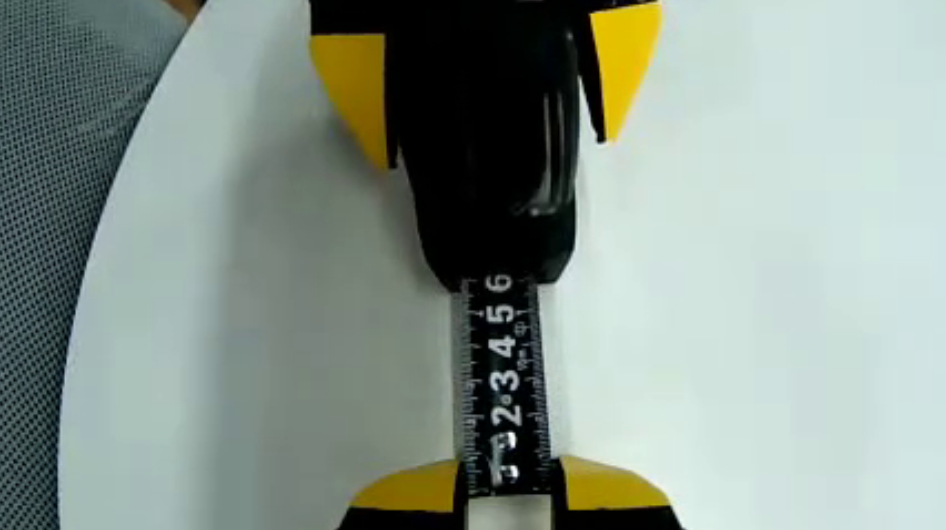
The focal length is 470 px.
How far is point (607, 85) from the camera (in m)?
0.123
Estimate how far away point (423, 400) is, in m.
0.131
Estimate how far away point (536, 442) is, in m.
0.116
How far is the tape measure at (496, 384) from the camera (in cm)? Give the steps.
Real size ≈ 2.3 cm
Endpoints: (461, 385), (545, 383)
Apparent size = sqrt((545 - 461)^2 + (385 - 383)^2) = 84 px
Distance from the camera = focal length * real size / apparent size = 470 * 2.3 / 84 = 12.9 cm
